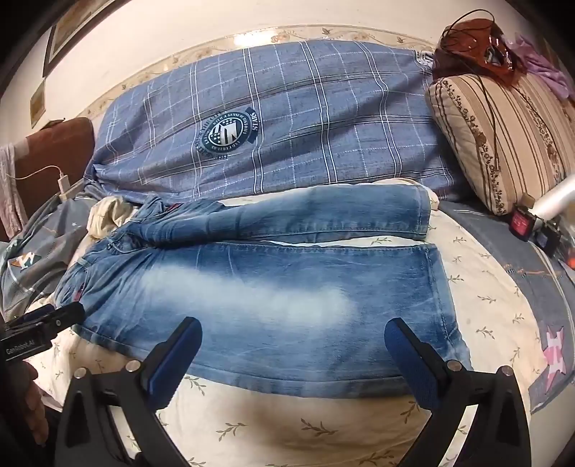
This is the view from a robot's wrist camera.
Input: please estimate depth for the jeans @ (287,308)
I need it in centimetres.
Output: It's roughly 19.1cm from the lens.
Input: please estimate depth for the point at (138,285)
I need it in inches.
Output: That's 8.6in.
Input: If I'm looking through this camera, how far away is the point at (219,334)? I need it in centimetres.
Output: Approximately 17.3cm.
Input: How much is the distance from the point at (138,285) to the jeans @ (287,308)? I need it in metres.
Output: Best guess: 0.184m.
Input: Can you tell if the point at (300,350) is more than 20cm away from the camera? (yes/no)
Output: No
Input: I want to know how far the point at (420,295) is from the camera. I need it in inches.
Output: 7.4in from the camera.
